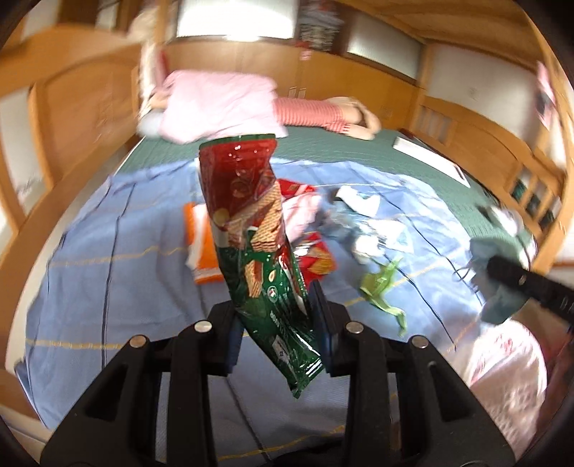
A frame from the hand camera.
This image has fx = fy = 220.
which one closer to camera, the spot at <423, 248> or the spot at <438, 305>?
the spot at <438, 305>
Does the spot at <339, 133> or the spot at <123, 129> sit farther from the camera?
the spot at <339, 133>
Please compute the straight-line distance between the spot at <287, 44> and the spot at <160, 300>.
1507 millimeters
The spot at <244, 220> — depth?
81 millimeters
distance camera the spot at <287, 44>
1029 millimeters
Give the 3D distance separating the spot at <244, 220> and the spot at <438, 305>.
391 millimeters
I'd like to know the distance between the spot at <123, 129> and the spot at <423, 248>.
1011 millimeters
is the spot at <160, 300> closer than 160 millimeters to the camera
no
